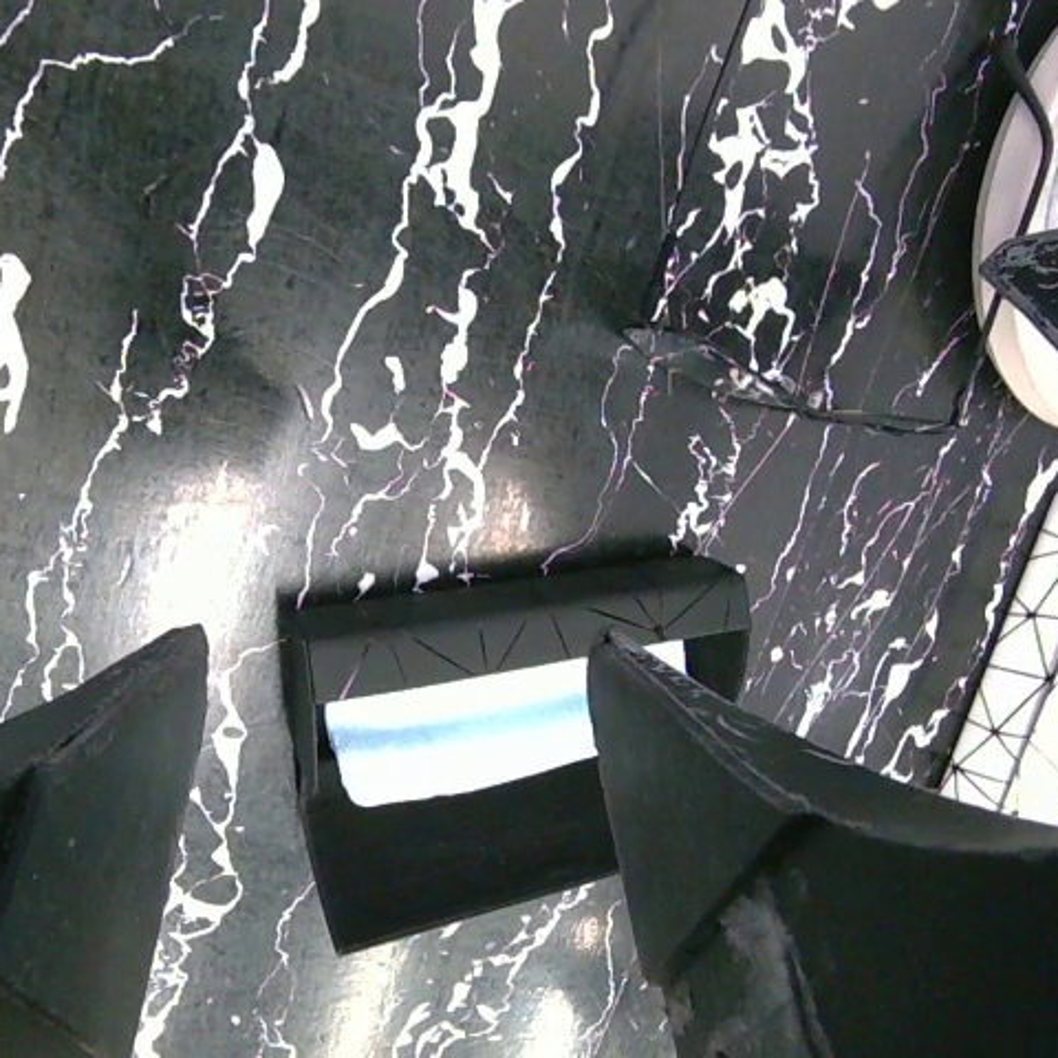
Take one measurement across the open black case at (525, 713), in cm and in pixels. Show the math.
Physical span ≈ 11.7 cm
Edges: (497, 560), (559, 889)
Apparent span = √((559 - 497)² + (889 - 560)²) = 335 px
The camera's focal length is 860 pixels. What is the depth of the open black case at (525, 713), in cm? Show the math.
Depth = focal length · physical span / apparent span = 860 · 11.7 / 335 = 30.0 cm
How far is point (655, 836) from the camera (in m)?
0.111
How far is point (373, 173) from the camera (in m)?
0.244
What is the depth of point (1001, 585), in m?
0.400
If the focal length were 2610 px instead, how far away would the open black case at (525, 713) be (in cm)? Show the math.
Depth = focal length · physical span / apparent span = 2610 · 11.7 / 335 = 91.2 cm
